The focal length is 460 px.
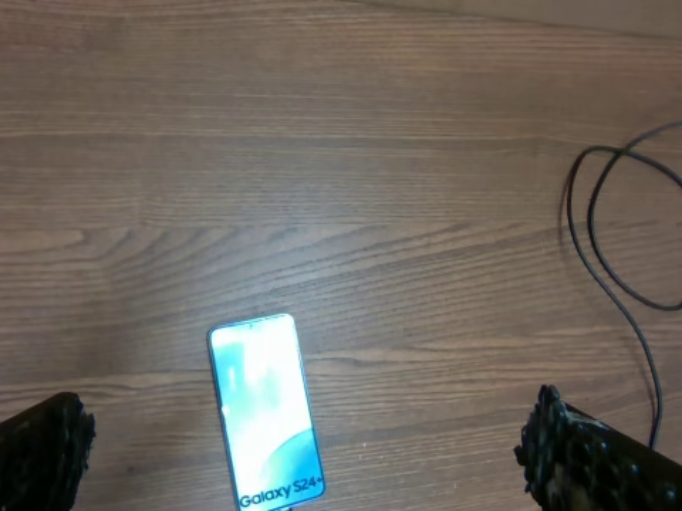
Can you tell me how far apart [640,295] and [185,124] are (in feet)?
1.745

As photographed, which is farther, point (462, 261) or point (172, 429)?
point (462, 261)

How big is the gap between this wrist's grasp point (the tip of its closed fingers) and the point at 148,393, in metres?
0.327

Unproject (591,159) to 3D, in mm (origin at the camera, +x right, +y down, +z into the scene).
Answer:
(299, -114, 567)

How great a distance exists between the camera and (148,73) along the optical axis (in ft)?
1.391

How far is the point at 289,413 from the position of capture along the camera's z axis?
1.291 ft

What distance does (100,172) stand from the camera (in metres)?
0.394

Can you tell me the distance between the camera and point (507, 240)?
1.666 ft

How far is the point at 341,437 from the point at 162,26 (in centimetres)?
42.4

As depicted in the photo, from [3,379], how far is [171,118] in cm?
26.1

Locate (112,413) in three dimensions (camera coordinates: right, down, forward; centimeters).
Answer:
(-18.5, 12.8, 36.1)

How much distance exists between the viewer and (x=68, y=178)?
38.5 cm

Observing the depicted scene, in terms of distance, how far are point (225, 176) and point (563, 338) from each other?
38.9cm

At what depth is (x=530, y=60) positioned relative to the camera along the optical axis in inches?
22.42

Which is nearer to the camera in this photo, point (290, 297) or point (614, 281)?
point (290, 297)

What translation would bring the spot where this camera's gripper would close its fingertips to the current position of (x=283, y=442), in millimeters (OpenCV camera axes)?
(-42, 124, 293)

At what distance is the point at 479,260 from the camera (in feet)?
1.615

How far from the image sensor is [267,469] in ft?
1.246

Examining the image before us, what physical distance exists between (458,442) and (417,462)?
46 millimetres

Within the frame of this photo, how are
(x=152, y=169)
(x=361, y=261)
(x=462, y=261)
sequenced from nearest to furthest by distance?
(x=152, y=169) < (x=361, y=261) < (x=462, y=261)

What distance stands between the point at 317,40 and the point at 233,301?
11.35 inches

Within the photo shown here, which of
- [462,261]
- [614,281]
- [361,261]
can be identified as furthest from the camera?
[614,281]

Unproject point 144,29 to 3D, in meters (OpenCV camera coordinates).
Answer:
(-0.189, -0.218, 0.431)

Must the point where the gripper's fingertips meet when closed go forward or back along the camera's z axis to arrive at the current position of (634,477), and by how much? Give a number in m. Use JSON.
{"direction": "back", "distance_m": 0.025}

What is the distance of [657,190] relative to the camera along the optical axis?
23.20 inches

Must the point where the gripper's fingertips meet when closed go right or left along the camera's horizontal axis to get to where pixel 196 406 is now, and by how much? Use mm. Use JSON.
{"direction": "left", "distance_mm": 115}

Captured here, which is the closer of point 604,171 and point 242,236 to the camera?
point 242,236
